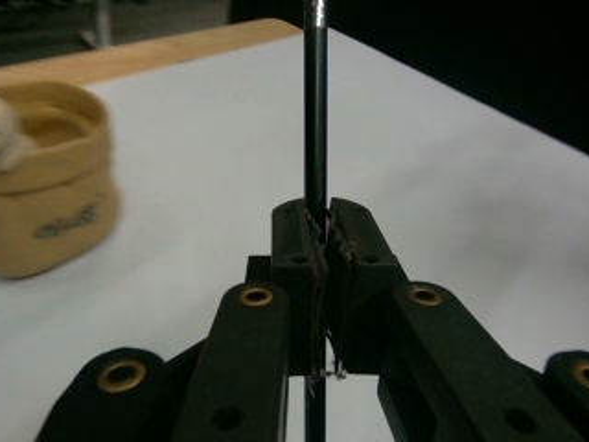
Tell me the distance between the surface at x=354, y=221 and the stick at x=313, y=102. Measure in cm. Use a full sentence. Going straight from the surface at x=354, y=221 to the stick at x=313, y=102 covers 3.2 cm.
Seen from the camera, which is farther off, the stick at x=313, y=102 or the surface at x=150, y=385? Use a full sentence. Comparing the surface at x=150, y=385 and the stick at x=313, y=102, the more distant object is the stick at x=313, y=102.
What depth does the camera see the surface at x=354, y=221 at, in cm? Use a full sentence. From the viewpoint of this photo, the surface at x=354, y=221 is 9.6 cm away.
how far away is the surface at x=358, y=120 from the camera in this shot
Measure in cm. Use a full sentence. The camera is separated from the surface at x=358, y=120 by 42.3 cm.
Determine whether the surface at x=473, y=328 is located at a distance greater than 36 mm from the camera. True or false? True.
